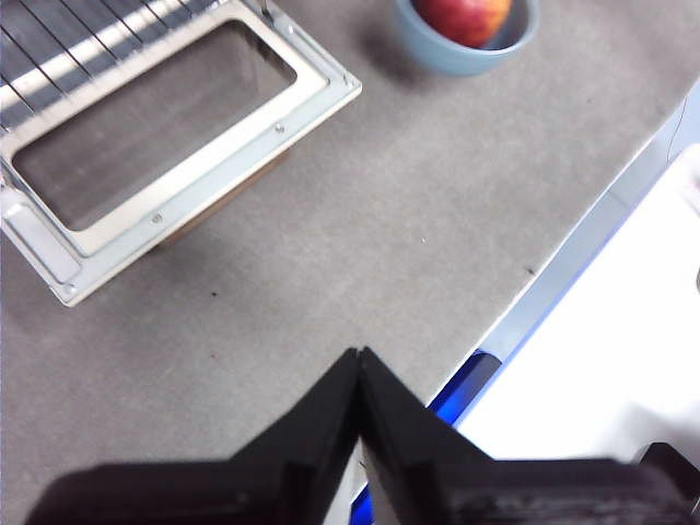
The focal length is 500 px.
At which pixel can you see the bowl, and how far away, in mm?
(451, 58), 423 mm

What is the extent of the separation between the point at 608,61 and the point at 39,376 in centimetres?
60.9

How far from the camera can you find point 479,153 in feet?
1.570

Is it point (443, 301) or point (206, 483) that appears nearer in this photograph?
point (206, 483)

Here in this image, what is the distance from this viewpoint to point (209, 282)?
15.96 inches

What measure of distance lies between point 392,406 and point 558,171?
0.445 m

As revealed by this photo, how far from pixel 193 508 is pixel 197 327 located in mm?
359

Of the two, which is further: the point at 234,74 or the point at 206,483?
the point at 234,74

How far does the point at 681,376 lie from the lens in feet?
1.405

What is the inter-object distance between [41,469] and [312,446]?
1.181 ft

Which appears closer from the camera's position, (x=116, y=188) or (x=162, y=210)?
(x=162, y=210)

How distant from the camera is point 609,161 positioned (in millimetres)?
493

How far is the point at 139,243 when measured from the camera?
14.22 inches

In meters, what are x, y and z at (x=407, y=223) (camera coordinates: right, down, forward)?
(0.044, -0.036, 0.445)

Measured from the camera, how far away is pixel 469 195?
0.462m

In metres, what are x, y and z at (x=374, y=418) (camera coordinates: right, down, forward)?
(0.003, 0.030, 0.096)

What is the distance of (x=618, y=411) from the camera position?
41.1cm

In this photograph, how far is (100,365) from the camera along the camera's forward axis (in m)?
0.375
